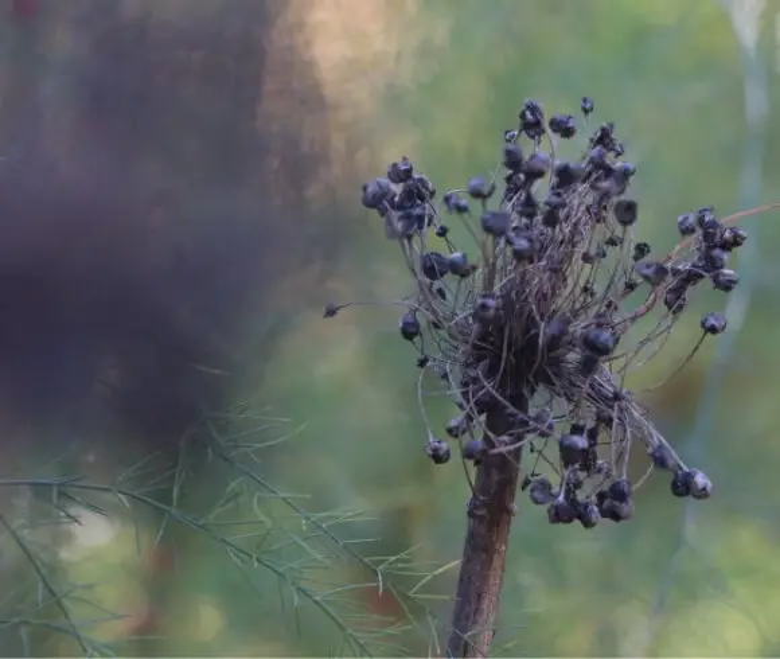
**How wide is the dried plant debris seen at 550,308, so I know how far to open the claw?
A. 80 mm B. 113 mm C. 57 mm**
A

